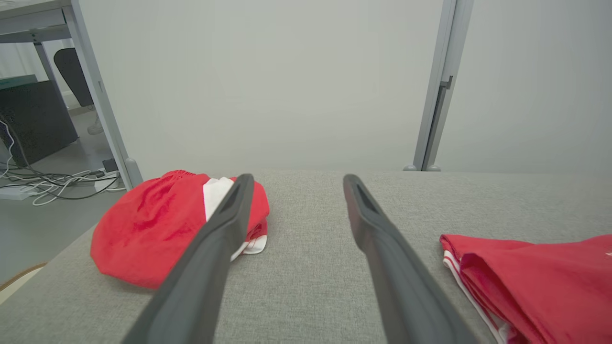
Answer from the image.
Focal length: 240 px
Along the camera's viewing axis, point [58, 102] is 141.6 centimetres out.
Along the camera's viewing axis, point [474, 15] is 53.7 centimetres out.
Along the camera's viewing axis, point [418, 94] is 62.8 centimetres out.
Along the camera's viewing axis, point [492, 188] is 36.4 centimetres out.
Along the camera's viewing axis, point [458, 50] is 57.5 centimetres out.
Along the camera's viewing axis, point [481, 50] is 56.8 centimetres out.
